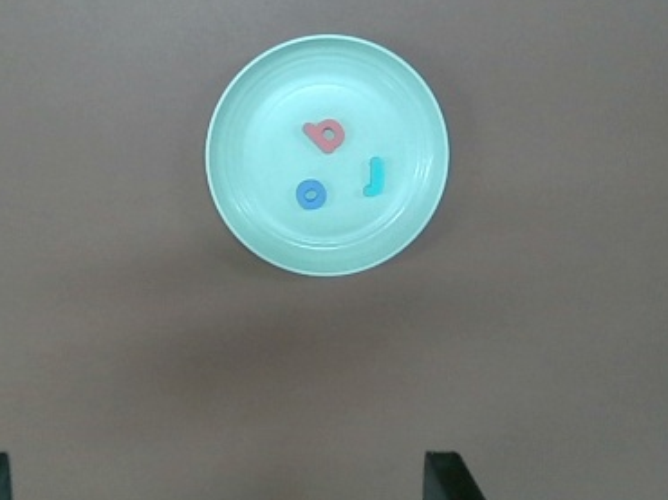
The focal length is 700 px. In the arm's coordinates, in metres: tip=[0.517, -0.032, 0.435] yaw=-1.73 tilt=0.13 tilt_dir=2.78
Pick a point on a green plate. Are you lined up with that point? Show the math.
Green plate: pixel (327, 145)
Going straight down, the gripper lands at: (264, 167)
Error right in the picture ≈ 0.054 m
Error up in the picture ≈ 0.018 m
Picture right, in the arm's axes = (cos(yaw), sin(yaw)) = (cos(-1.73), sin(-1.73)) = (-0.159, -0.987)
Picture up, in the arm's axes = (-sin(yaw), cos(yaw)) = (0.987, -0.159)
Move = error right × picture right + error up × picture up = 0.054 × (-0.159, -0.987) + 0.018 × (0.987, -0.159) = (0.009, -0.056) m
Target = tip + move = (0.517, -0.032) + (0.009, -0.056) = (0.526, -0.088) m
Length of the move = √(0.009² + (-0.056)²) = 0.057 m
Lined up (within 0.02 m)? 0.057 ≥ 0.02, so no
